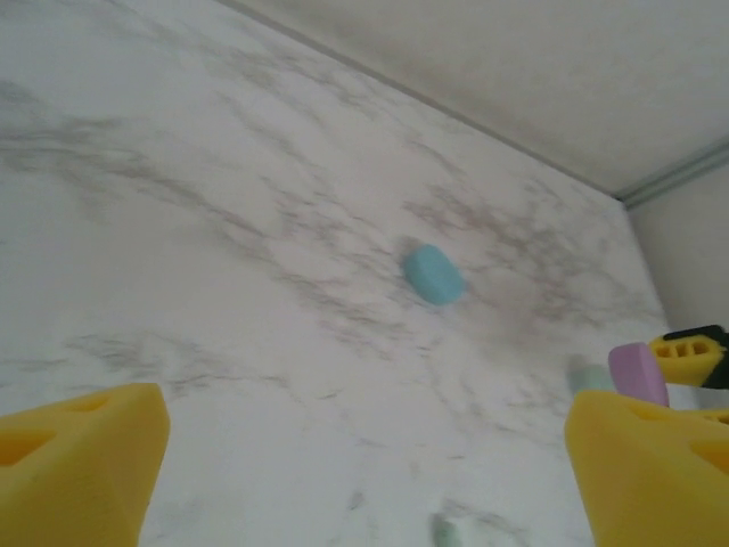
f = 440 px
**Question:** In terms of depth, which comes first from the camera: the point at (149,410) or the point at (607,262)?
**Answer:** point at (149,410)

**Question:** Is the point at (292,43) located more distant from the camera compared to the point at (51,178)? Yes or no?
**Answer:** yes

**Question:** The point at (197,56): how much farther than the point at (130,195)? [inches]
**Answer:** 3.1

**Question:** Estimate the camera's range to the point at (288,463). [inches]
**Answer:** 11.1

